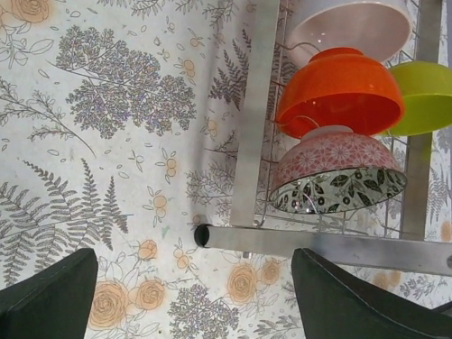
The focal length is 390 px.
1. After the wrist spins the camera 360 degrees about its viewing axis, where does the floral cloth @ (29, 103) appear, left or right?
left
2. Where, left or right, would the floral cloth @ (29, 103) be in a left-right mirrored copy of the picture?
right
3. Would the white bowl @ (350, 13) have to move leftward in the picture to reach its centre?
yes
